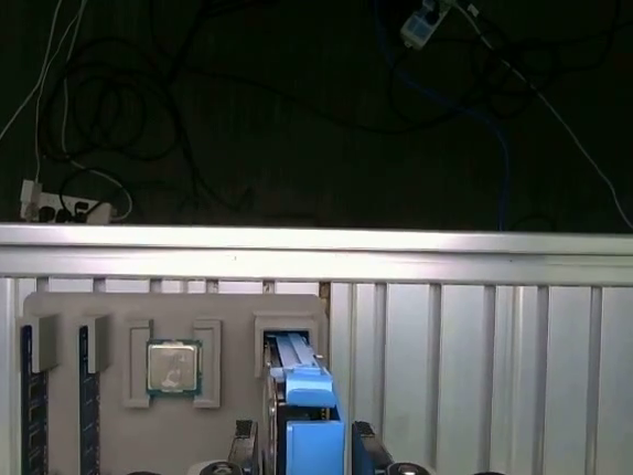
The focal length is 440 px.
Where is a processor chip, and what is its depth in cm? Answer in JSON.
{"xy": [172, 368], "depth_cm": 28.7}
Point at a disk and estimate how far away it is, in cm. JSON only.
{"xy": [302, 443], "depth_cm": 15.0}
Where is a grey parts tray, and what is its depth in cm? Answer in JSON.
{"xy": [226, 366], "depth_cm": 29.8}
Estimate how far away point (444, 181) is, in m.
1.15
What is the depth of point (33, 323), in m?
0.27
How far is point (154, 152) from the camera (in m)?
1.13
